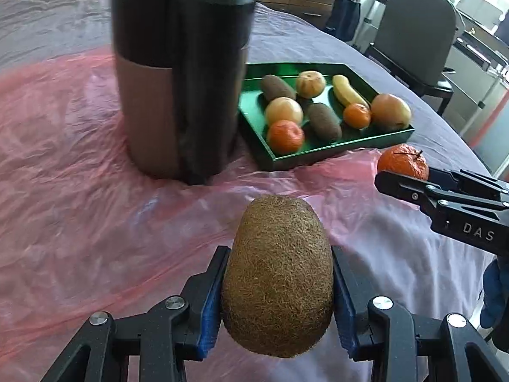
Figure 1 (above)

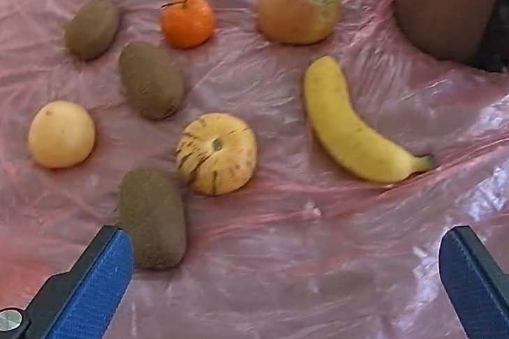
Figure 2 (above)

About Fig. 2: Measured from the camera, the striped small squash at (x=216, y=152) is 0.272 meters away.
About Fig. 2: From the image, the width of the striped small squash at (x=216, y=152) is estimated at 0.053 meters.
